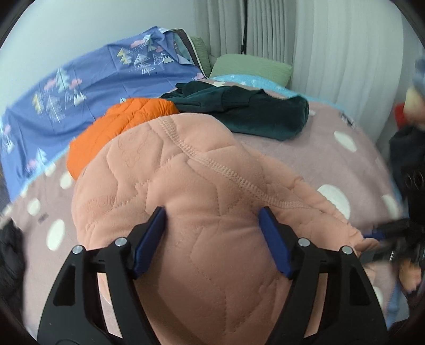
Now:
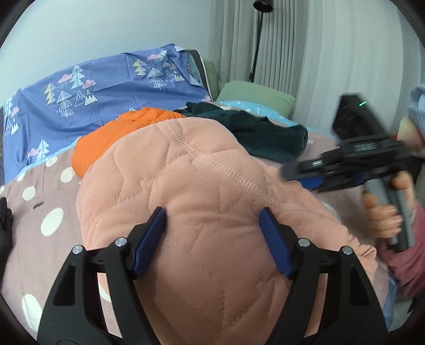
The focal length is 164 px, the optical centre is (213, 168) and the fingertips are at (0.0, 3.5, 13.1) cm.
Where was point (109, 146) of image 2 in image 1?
[100, 148]
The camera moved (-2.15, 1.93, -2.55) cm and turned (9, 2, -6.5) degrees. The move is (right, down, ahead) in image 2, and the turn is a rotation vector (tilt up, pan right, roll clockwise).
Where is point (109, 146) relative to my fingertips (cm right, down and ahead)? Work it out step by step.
In image 1: (100, 148)
Lens distortion: too large to triangulate
Depth by eye ≈ 26.1 cm
Right of the camera ≈ -19.8 cm
Down from the camera ≈ -4.3 cm
From the fingertips = (right, down, depth) - fingertips = (-19.8, -4.3, 26.1) - (0.0, 3.5, 13.1) = (-19.8, -7.8, 13.0) cm
Between the fingers? no
